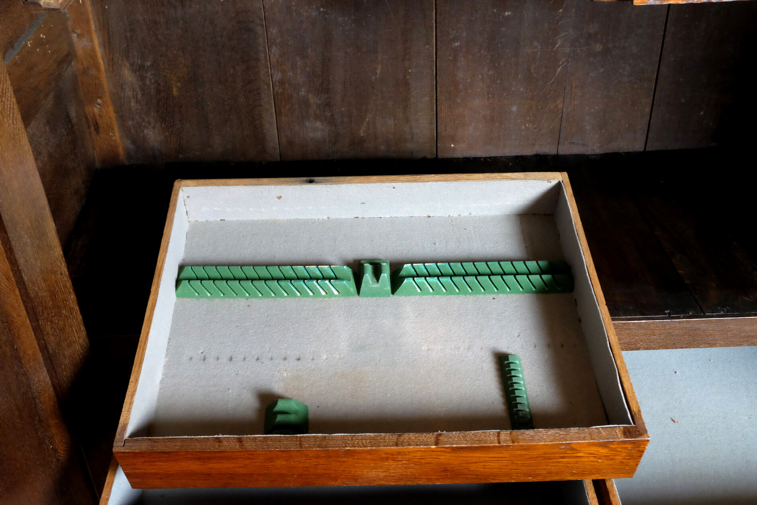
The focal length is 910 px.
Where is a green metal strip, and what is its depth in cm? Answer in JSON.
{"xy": [482, 278], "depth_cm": 85.1}
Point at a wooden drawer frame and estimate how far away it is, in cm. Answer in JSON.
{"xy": [382, 449], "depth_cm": 71.6}
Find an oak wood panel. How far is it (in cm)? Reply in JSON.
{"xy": [380, 466], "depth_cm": 73.1}
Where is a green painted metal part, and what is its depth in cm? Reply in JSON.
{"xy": [265, 281], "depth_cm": 85.7}
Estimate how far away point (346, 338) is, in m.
0.82
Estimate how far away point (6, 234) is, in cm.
74.0
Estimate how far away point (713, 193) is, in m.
1.11
